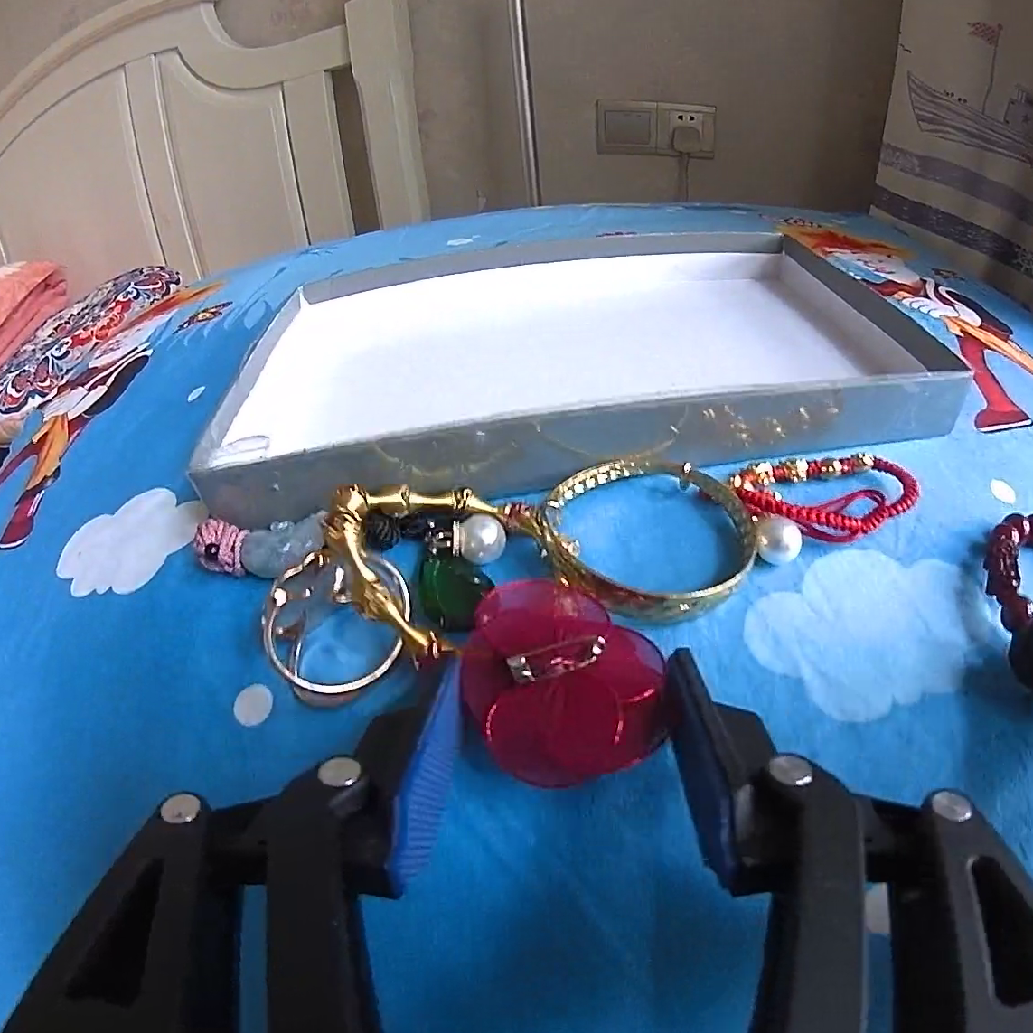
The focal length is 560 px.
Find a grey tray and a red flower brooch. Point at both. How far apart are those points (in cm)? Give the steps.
Grey tray: pixel (884, 410), depth ~ 17.7 cm
Red flower brooch: pixel (568, 704), depth ~ 10.4 cm
Difference in the image plane ~ 13.9 cm
Depth difference = 17.7 - 10.4 = 7.3 cm
Distance = sqrt(difference in the image plane**2 + depth difference**2) = sqrt(13.9**2 + 7.3**2) = 15.7 cm
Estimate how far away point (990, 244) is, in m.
0.409
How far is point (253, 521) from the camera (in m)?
0.161
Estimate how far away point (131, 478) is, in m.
0.204
